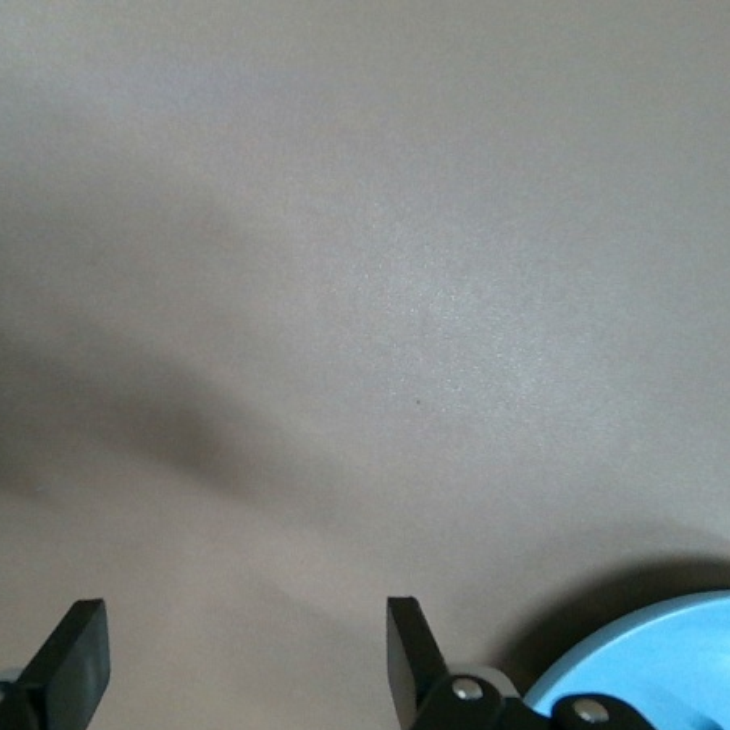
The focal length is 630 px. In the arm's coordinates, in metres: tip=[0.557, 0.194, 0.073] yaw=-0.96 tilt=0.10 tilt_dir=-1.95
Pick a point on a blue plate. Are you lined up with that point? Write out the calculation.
Blue plate: pixel (706, 662)
Where the gripper would land: (246, 506)
Error right in the picture ≈ 0.188 m
Error up in the picture ≈ -0.074 m
Picture right, in the arm's axes = (cos(yaw), sin(yaw)) = (cos(-0.96), sin(-0.96)) = (0.574, -0.819)
Picture up, in the arm's axes = (-sin(yaw), cos(yaw)) = (0.819, 0.574)
Move = error right × picture right + error up × picture up = 0.188 × (0.574, -0.819) + (-0.074) × (0.819, 0.574) = (0.047, -0.196) m
New position = tip + move = (0.557, 0.194) + (0.047, -0.196) = (0.604, -0.002) m
Length of the move = √(0.047² + (-0.196)²) = 0.202 m
Lined up (within 0.02 m)? 0.202 ≥ 0.02, so no
